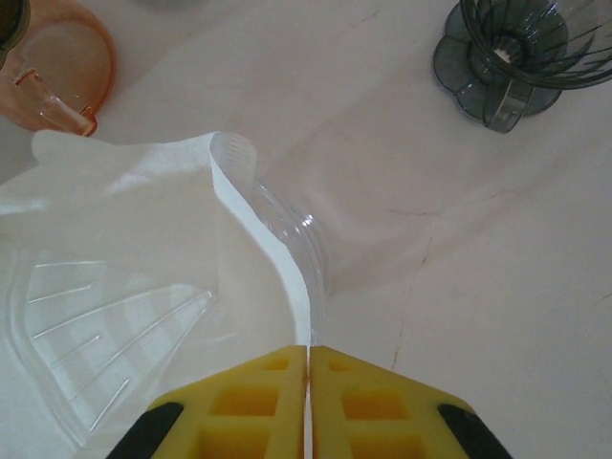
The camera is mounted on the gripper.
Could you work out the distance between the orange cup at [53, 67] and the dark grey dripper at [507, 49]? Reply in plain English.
The real-world distance between the orange cup at [53, 67] and the dark grey dripper at [507, 49] is approximately 34.8 centimetres.

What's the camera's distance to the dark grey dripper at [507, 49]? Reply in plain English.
The camera's distance to the dark grey dripper at [507, 49] comes out to 26.9 centimetres.

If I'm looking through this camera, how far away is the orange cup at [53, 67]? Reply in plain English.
Along the camera's viewing axis, the orange cup at [53, 67] is 29.7 centimetres out.

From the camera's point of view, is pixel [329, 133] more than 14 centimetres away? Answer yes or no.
yes

